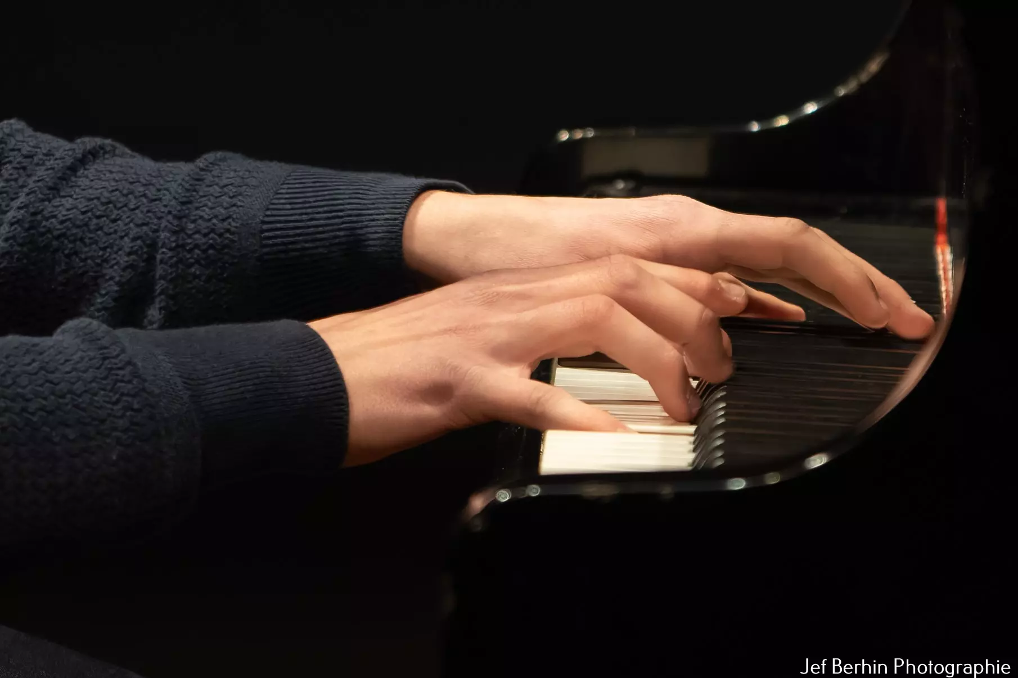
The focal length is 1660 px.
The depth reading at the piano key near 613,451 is 60.0 cm.
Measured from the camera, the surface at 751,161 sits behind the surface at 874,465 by 30.6 cm.
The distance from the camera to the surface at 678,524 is 54.3 cm.
